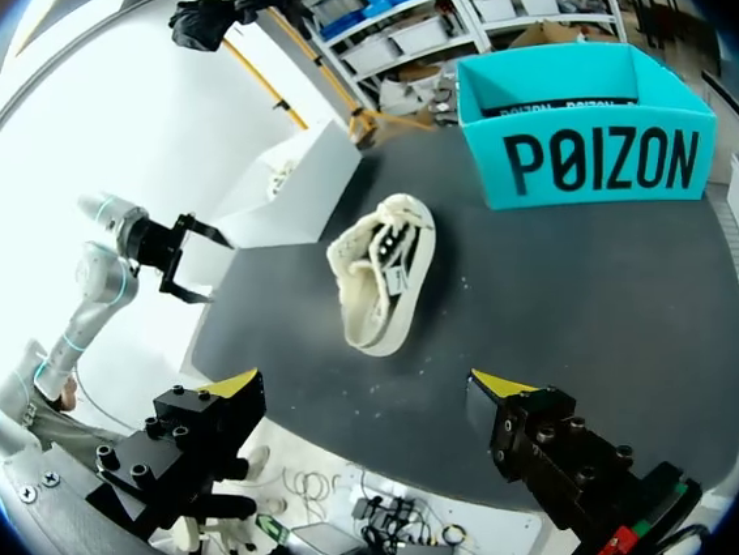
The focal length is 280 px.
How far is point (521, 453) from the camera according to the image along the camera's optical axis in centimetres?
6.1

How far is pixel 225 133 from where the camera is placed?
59.12 inches

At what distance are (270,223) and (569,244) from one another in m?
0.569

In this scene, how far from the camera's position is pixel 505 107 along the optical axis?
0.446m

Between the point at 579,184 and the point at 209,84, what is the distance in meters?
2.114

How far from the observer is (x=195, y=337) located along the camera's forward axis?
1047 millimetres

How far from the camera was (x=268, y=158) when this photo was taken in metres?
0.811

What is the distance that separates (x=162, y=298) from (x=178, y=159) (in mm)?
848

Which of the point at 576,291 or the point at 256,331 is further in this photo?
the point at 256,331

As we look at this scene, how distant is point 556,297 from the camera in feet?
0.894

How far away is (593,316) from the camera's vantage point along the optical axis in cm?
23.5

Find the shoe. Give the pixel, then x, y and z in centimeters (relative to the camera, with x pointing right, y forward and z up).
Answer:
(381,270), at (1.5, 33.8, 0.8)

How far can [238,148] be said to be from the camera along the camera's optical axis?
1.592m

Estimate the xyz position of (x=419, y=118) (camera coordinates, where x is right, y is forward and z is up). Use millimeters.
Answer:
(418, 1989, 1318)

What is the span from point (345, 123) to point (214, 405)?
2.553 m

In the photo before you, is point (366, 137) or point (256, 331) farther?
point (366, 137)

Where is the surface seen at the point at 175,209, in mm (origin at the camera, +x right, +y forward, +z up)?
(-1166, 1331, 413)

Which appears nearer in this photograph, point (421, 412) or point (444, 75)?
point (421, 412)
